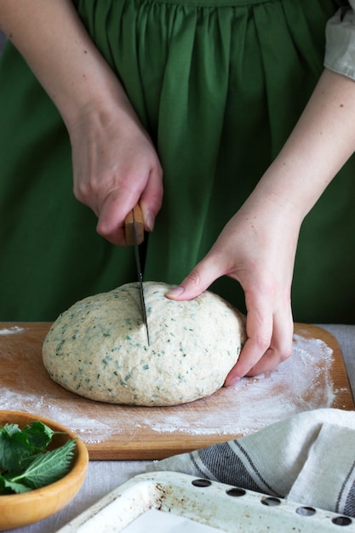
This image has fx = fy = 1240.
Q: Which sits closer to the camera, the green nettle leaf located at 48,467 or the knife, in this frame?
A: the green nettle leaf
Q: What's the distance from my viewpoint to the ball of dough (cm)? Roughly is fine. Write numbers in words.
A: one hundred twenty-five centimetres
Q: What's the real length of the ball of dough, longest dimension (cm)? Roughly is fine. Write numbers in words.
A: twenty centimetres
